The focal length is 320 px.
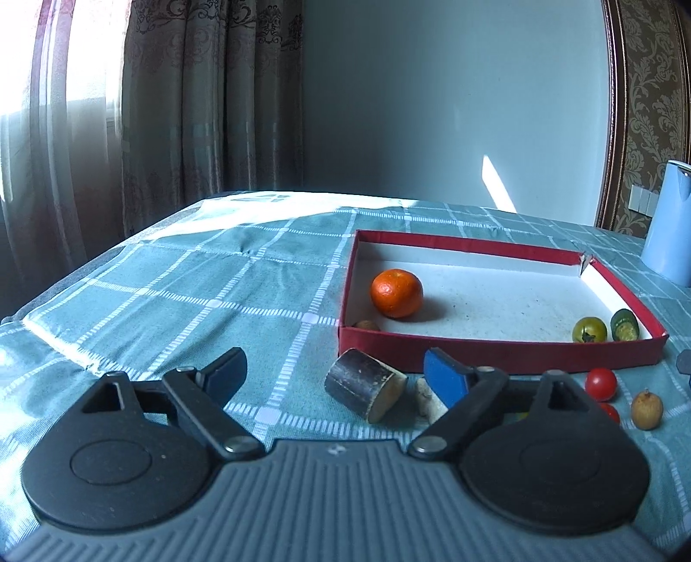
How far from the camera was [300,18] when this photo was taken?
3.460ft

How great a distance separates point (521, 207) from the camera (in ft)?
3.401

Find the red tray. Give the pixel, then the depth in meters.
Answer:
(497, 350), 0.186 meters

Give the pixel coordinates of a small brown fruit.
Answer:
(647, 410)

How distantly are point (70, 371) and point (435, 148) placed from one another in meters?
1.218

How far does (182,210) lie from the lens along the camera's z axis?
0.565m

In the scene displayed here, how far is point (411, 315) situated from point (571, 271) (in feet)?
0.851

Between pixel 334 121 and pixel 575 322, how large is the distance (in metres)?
1.201

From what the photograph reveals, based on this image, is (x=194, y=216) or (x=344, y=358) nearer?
(x=344, y=358)

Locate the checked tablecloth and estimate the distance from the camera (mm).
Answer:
[173,303], 270 mm

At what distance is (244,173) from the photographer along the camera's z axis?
100.0cm

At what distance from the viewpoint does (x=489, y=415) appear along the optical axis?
0.071 meters

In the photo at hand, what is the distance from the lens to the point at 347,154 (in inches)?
49.20

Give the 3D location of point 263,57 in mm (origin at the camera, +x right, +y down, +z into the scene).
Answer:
(-274, -812, 988)

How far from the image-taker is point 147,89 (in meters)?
0.663

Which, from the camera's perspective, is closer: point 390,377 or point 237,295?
point 390,377

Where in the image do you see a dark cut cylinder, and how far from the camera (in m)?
[365,385], 0.160 m

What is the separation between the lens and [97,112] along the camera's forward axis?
1.834 feet

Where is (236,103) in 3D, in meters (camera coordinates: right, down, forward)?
(-0.322, -0.546, 0.896)

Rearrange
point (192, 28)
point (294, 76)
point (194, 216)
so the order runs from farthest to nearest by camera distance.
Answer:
1. point (294, 76)
2. point (192, 28)
3. point (194, 216)

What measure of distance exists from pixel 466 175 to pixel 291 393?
112.4cm

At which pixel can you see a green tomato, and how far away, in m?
(588, 329), 0.202 m
